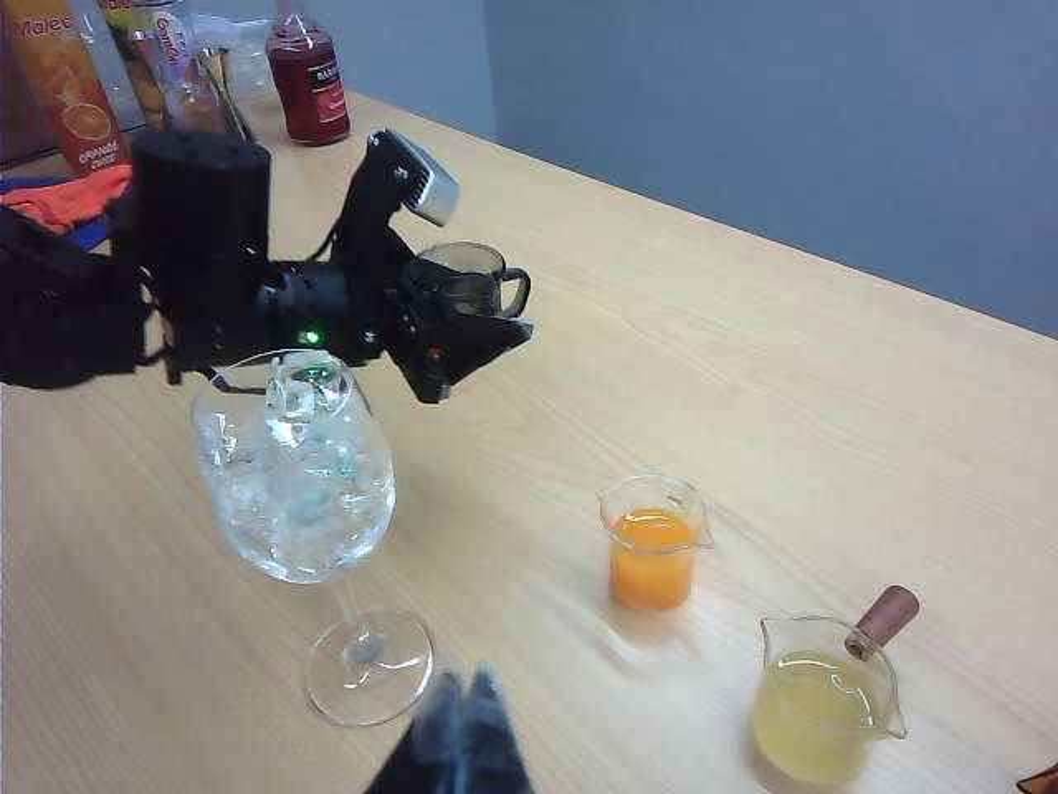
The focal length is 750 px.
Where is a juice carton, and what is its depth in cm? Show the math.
Pixel: (65, 83)
Opposite edges: (33, 93), (94, 67)
Size in the image = sqrt((94 - 33)^2 + (93 - 67)^2) = 66 px
Actual size: about 7.7 cm
Depth = focal length * actual size / size in the image = 750 * 7.7 / 66 = 87.5 cm
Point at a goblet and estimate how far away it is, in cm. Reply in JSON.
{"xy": [306, 480], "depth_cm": 30.8}
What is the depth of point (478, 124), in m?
2.598
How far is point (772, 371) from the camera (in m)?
0.622
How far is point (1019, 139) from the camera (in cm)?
138.8
